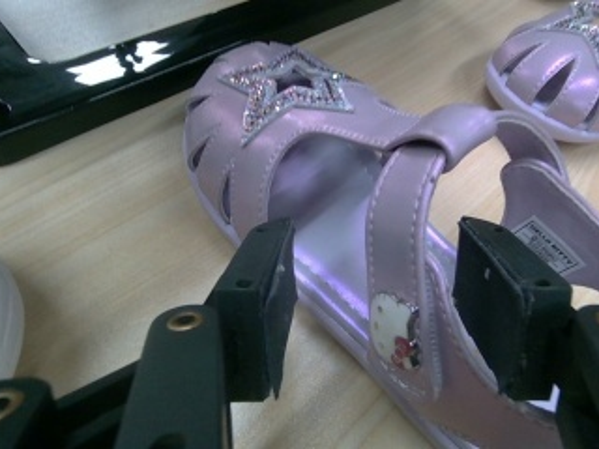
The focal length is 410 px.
* **camera-nearest of the spot at pixel (577, 100) and the little cartoon-cat badge @ (395, 330):** The little cartoon-cat badge @ (395, 330).
* **sensor-to-spot at pixel (480, 401) distance:** 7 cm.
* **distance camera to the spot at pixel (556, 420):** 6 cm.
* **the spot at pixel (234, 158) range from camera:** 13 cm.
